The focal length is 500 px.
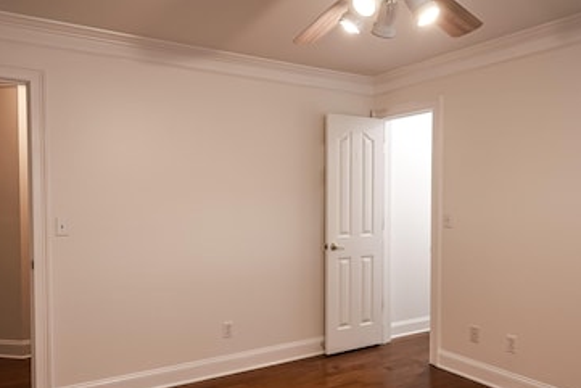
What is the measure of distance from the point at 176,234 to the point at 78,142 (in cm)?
90

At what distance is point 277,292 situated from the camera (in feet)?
13.3

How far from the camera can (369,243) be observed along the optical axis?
439cm

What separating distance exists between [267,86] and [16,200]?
2.42 metres

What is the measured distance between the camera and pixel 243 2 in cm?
277

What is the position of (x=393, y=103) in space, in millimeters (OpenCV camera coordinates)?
(904, -782, 4340)

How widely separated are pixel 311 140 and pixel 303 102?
12.9 inches

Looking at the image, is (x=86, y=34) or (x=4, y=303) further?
(x=4, y=303)

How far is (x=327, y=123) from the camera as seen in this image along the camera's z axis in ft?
13.7

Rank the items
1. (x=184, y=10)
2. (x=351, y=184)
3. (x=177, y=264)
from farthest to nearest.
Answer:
1. (x=351, y=184)
2. (x=177, y=264)
3. (x=184, y=10)

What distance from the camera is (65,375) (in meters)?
3.21

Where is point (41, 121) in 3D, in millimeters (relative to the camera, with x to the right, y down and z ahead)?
(-1548, -446, 3159)

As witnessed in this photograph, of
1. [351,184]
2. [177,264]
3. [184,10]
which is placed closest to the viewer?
[184,10]

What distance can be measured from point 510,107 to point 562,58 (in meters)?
0.43

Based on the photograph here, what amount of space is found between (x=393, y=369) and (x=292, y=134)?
2.06 metres

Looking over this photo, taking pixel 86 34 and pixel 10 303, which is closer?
pixel 86 34

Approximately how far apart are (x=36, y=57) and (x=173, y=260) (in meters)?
1.57

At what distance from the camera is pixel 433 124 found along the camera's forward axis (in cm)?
394

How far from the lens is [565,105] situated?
10.1 ft

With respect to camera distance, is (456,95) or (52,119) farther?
(456,95)

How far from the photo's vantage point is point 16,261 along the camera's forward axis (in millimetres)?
4394

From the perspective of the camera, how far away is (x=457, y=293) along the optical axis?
3749 mm

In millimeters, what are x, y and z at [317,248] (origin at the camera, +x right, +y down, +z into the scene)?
(241, 477, 4272)
